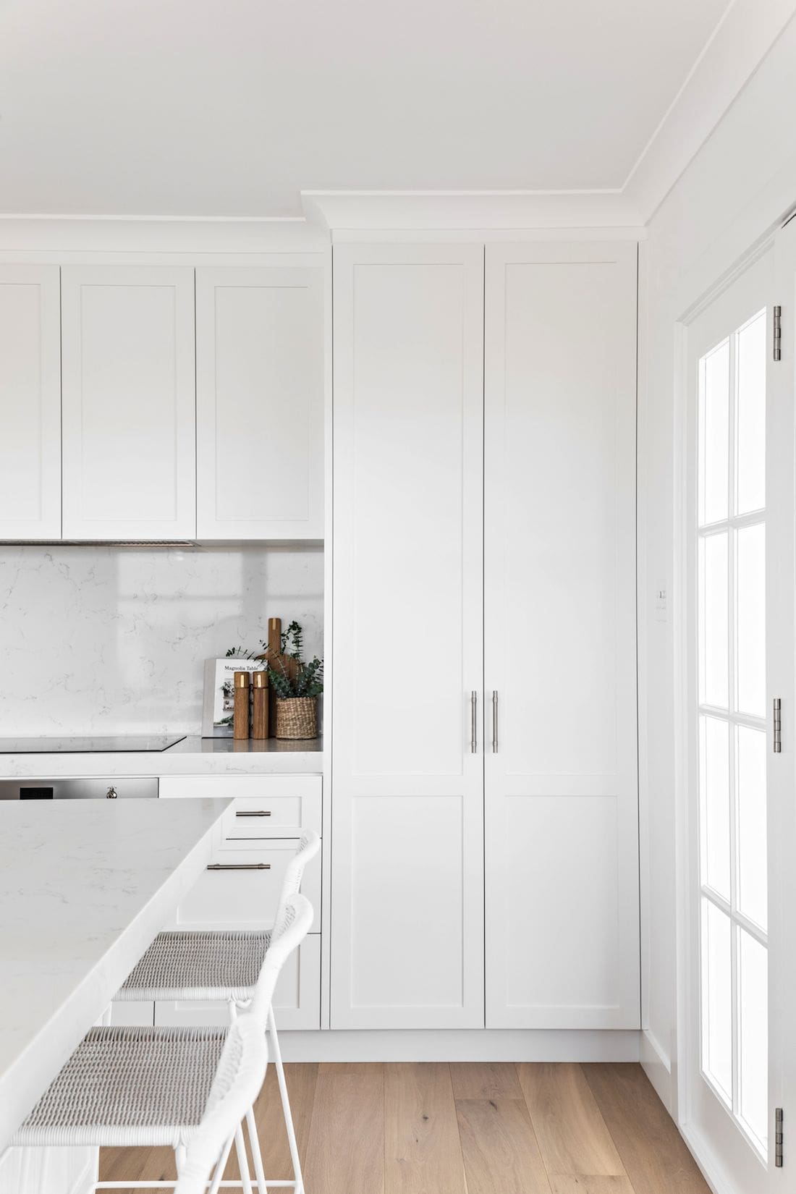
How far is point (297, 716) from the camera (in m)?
3.195
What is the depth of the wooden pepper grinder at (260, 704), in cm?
325.2
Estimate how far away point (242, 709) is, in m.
3.244
